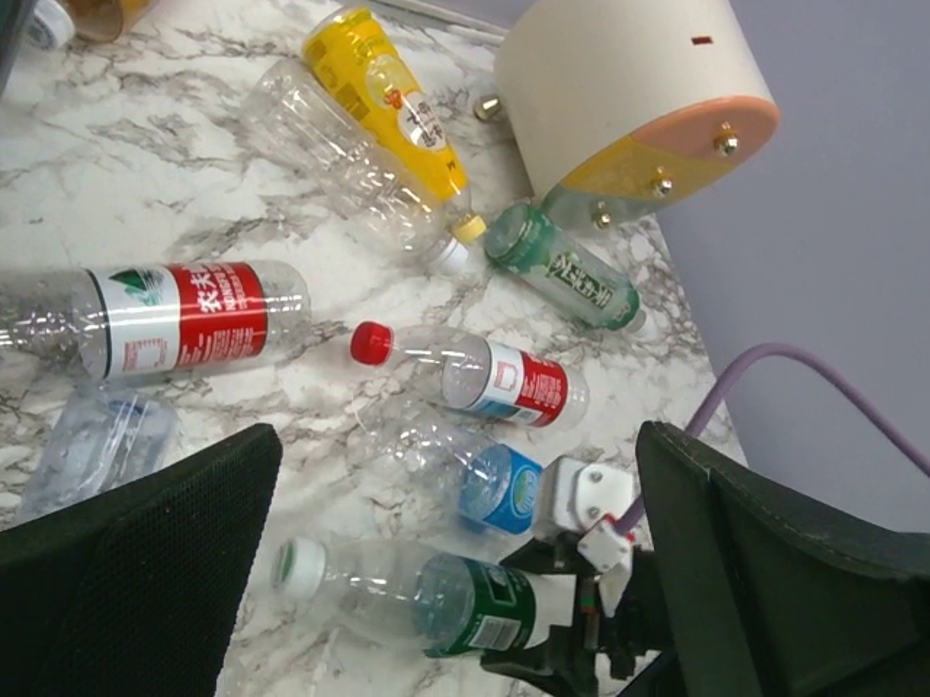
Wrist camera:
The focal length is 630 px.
[request] Forward gap along the approach axis between gripper tips and the blue label at [509, 516]? Answer in inches. Roughly is fine.
[reply] About 5 inches
[request] Give the along-axis distance from the fingertip plane to the white cap at [298, 569]. Answer in inches. Roughly is fine.
[reply] About 2 inches
[request] Which way must you shift to be aligned with the blue label at [509, 516]: left or right?
[reply] Right
[request] Gripper needs to go left or right to reach the white cap at [298, 569]?
[reply] Left
